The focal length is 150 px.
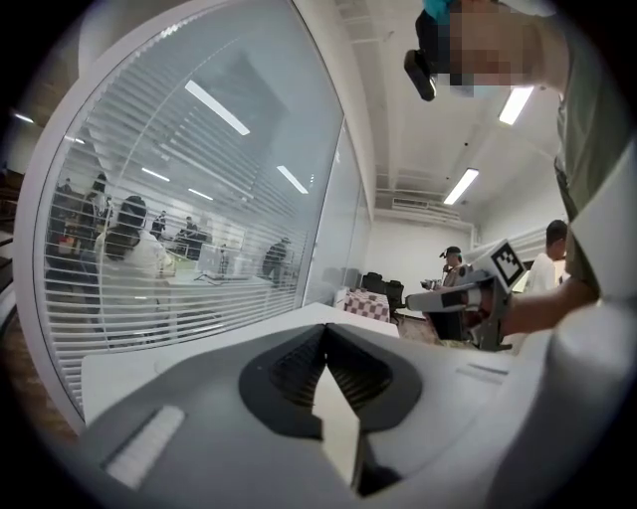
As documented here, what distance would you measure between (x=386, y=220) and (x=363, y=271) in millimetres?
1636

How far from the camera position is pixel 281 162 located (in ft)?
1.85

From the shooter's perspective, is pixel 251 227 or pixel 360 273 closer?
pixel 251 227

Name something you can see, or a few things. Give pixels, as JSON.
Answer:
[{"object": "glass", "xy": [135, 249]}]

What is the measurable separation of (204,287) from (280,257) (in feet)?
1.19

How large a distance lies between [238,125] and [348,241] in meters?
1.62

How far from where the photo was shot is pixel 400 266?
3.74 meters

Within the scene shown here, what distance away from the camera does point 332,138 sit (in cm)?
97.1

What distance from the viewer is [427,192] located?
3123 mm

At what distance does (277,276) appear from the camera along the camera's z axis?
26.89 inches

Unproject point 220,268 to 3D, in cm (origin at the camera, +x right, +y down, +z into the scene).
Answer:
(-29.9, 4.3, 41.1)

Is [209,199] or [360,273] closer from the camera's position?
[209,199]

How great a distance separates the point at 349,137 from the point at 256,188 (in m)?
1.41

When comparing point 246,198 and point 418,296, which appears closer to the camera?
point 418,296

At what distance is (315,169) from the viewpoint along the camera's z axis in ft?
2.71

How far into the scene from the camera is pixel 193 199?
0.30 metres

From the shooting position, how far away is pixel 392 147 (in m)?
2.24

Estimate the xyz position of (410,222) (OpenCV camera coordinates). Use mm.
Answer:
(2611, -933, 3802)
